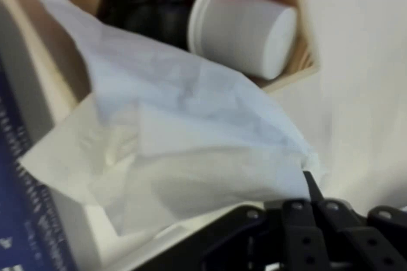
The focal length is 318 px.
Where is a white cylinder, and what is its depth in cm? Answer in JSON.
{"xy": [234, 37], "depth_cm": 16.1}
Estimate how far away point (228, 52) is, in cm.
16.4
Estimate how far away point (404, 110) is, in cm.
28.7
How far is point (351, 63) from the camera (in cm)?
25.6
